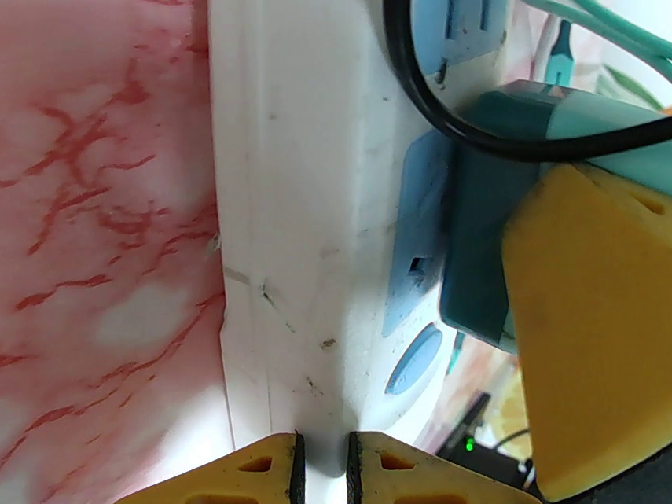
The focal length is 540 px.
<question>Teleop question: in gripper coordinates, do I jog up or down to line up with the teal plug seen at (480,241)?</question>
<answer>Up.</answer>
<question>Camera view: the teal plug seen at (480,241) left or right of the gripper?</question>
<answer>Right.</answer>
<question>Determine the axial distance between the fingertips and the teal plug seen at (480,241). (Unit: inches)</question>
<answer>0.2 inches.</answer>
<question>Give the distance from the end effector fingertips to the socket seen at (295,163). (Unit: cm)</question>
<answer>5.5 centimetres.</answer>
